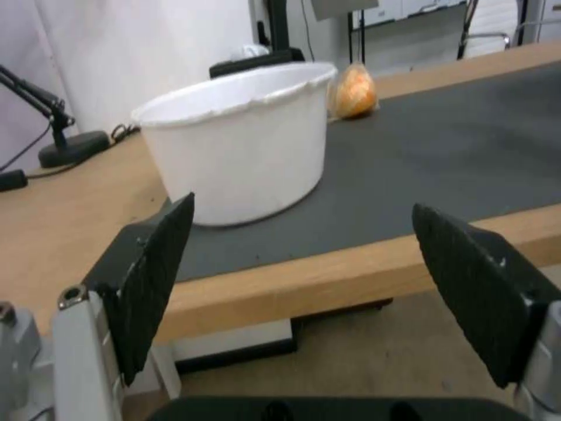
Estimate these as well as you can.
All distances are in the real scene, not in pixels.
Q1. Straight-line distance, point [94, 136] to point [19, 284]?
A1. about 46.3 centimetres

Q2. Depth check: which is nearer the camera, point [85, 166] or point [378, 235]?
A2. point [378, 235]

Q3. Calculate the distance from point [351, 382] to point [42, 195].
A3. about 99.0 centimetres

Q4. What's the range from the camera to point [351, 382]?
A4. about 102.6 centimetres

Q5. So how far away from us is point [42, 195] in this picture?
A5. about 48.0 centimetres

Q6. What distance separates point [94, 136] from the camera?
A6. about 66.2 centimetres

